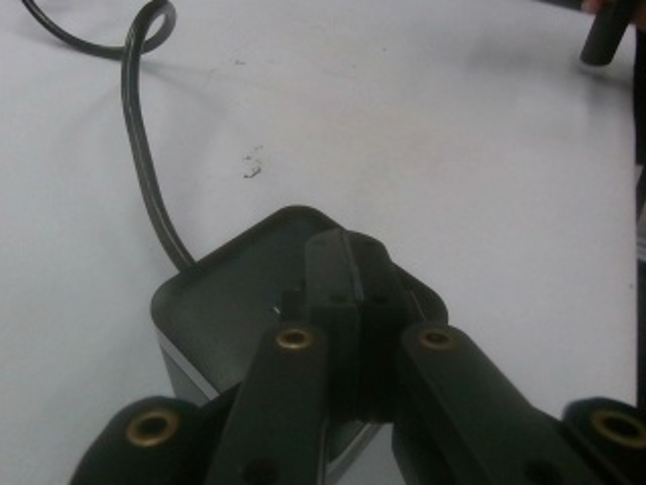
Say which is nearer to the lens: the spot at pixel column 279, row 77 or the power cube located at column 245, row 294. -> The power cube located at column 245, row 294.
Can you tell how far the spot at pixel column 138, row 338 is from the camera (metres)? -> 0.158 metres.
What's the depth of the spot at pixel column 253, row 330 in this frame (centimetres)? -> 8.7 centimetres.
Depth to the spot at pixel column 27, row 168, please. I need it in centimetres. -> 21.1 centimetres.
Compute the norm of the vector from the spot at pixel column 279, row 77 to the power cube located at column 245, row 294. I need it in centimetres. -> 25.0 centimetres.
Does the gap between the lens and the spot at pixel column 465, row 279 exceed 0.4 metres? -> No.
